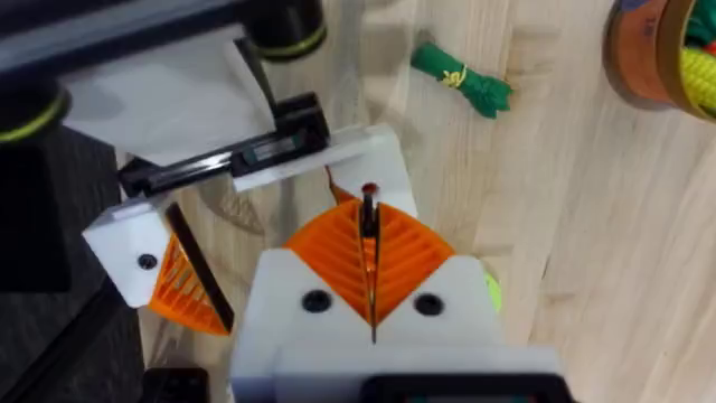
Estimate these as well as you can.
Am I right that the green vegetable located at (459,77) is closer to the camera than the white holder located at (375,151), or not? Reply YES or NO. NO
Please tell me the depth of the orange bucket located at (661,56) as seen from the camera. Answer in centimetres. 31.2 centimetres
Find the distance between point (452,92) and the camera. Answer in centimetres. 38.6 centimetres
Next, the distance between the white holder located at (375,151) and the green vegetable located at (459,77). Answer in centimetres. 18.8 centimetres
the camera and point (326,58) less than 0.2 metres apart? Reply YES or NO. NO
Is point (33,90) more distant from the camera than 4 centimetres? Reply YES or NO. YES
